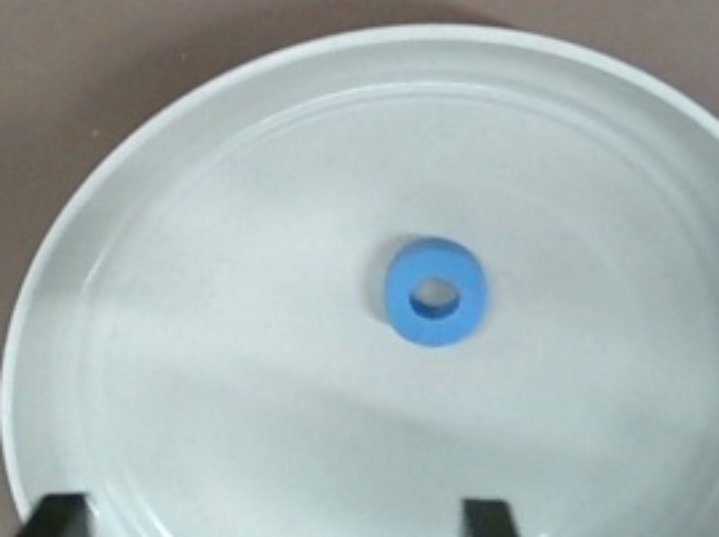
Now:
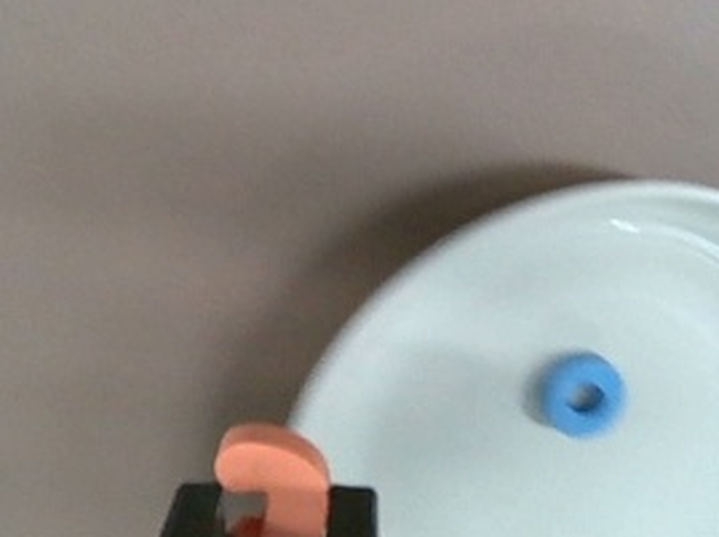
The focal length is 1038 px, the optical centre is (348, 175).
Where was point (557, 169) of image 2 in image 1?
[439, 11]
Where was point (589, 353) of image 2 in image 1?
[440, 241]
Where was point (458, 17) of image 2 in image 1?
out of view
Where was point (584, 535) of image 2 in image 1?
[417, 472]
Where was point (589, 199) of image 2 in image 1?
[443, 39]
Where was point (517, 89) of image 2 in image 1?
out of view
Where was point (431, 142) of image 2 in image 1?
out of view
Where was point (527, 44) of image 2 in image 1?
out of view
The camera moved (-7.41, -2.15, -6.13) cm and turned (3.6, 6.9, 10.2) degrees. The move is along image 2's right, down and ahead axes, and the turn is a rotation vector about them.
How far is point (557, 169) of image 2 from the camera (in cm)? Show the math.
In image 1: (439, 11)
Lens distortion: small
Corrected for the turn = (439, 11) rotated by (-3.6, -6.9, -10.2) degrees = (290, 75)
Shift in x = 290 - 557 = -267 px
Pixels from centre = 290 - 348 = -58 px
Depth = (focal length * move right - pixels from centre * move ahead) / shift = (1038 * (-7.41) - (-58) * (-6.13)) / (-267) = (-7691.58 - 355.54) / (-267) = -8047.12 / (-267) = 30.1 cm
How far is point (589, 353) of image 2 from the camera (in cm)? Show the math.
In image 1: (440, 241)
Lens distortion: small
Corrected for the turn = (440, 241) rotated by (-3.6, -6.9, -10.2) degrees = (332, 300)
Shift in x = 332 - 589 = -257 px
Pixels from centre = 332 - 348 = -16 px
Depth = (focal length * move right - pixels from centre * move ahead) / shift = (1038 * (-7.41) - (-16) * (-6.13)) / (-257) = (-7691.58 - 98.08) / (-257) = -7789.66 / (-257) = 30.3 cm
